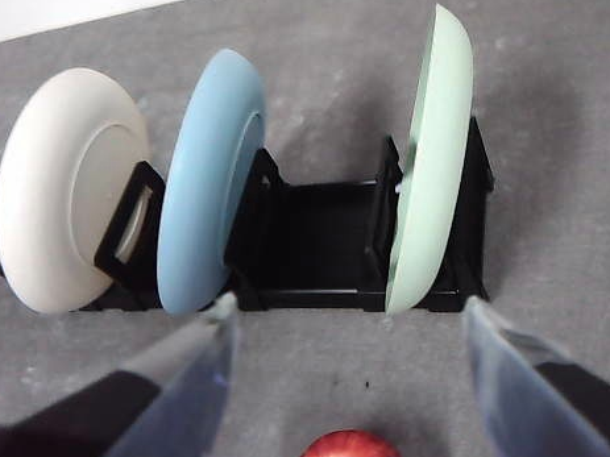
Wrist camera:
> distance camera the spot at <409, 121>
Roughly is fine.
about 0.54 meters
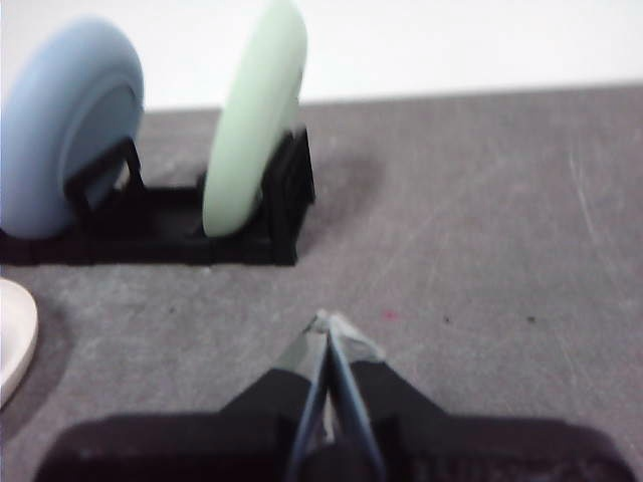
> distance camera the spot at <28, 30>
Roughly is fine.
about 0.75 meters
